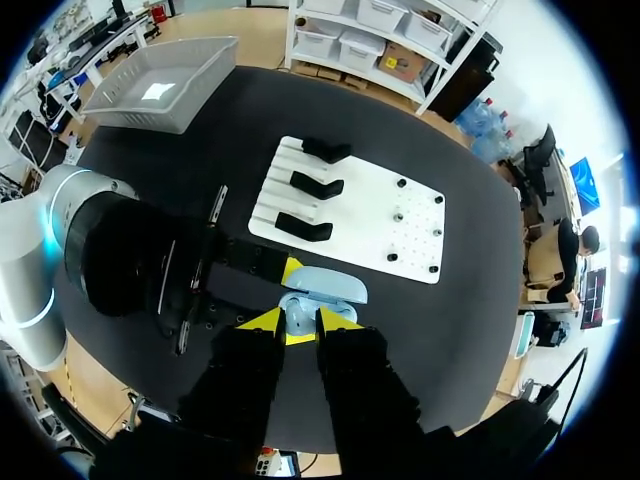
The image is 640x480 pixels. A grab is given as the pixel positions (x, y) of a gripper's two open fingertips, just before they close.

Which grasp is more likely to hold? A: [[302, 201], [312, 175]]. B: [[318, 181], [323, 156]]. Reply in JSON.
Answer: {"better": "A", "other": "misses"}

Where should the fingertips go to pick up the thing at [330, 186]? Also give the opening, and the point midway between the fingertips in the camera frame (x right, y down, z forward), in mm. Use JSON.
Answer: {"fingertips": [[309, 203], [317, 176]], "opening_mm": 42, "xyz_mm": [9, -58, 277]}

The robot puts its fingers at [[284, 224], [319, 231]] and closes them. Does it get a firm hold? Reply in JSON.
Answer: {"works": false, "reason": "too_narrow"}

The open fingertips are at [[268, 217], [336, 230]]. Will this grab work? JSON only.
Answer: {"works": true}

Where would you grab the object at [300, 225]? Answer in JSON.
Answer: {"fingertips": [[270, 219], [331, 241]]}

